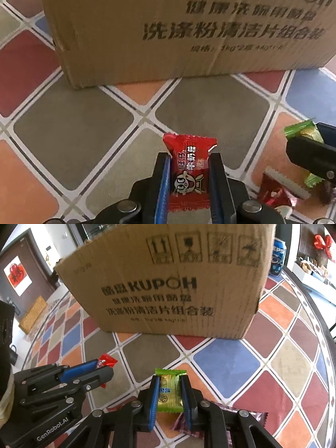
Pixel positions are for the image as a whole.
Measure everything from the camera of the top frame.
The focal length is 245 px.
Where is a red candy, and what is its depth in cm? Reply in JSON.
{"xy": [189, 174], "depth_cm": 11.4}
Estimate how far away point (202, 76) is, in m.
0.190
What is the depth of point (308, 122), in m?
0.145
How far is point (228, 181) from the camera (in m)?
0.099
